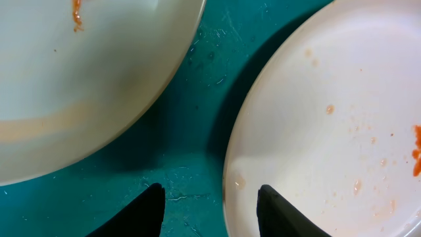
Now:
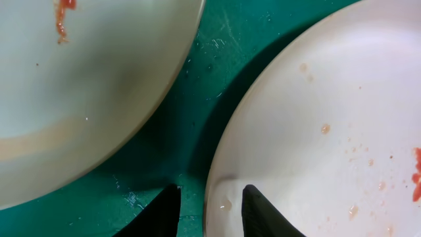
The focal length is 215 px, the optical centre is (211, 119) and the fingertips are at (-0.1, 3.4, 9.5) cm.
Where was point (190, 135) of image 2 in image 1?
[194, 118]
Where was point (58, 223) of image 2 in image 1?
[71, 200]
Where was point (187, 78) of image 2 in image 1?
[190, 65]
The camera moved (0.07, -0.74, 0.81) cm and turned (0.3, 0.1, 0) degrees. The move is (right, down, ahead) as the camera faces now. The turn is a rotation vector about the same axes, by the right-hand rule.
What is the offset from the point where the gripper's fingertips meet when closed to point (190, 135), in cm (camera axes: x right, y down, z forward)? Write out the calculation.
Match in image 1: (194, 118)
Lens distortion: small
Corrected for the turn = (194, 118) rotated by (-0.3, -0.1, 0) degrees = (194, 119)
Shift in y = 119 - 135 = -16 px
Pixels from centre = 119 - 119 = 0 px
Depth = (focal length * move down - pixels from centre * move ahead) / shift = (215 * (-0.74) - 0 * 0.81) / (-16) = (-159.1 - 0) / (-16) = -159.1 / (-16) = 9.9 cm
Right of the camera = (x - centre x) * depth / focal length = (190 - 211) * 9.9 / 215 = -1.0 cm
Down from the camera = (y - centre y) * depth / focal length = (135 - 119) * 9.9 / 215 = 0.7 cm
From the fingertips = (right, down, depth) - fingertips = (-1.0, 0.7, 9.9) - (-0.1, 3.4, 9.5) = (-0.9, -2.7, 0.4) cm
Is that point where the fingertips would close? no
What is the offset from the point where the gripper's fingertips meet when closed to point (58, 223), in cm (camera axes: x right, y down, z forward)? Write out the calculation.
Match in image 1: (71, 200)
Lens distortion: small
Corrected for the turn = (71, 200) rotated by (-0.3, -0.1, 0) degrees = (70, 201)
Shift in y = 201 - 223 = -22 px
Pixels from centre = 201 - 119 = 82 px
Depth = (focal length * move down - pixels from centre * move ahead) / shift = (215 * (-0.74) - 82 * 0.81) / (-22) = (-159.1 - 66.42) / (-22) = -225.52 / (-22) = 10.3 cm
Right of the camera ~ -7.5 cm
Down from the camera ~ 5.0 cm
From the fingertips = (right, down, depth) - fingertips = (-7.5, 5.0, 10.3) - (-0.1, 3.4, 9.5) = (-7.4, 1.6, 0.8) cm
Is that point where the fingertips would close? no
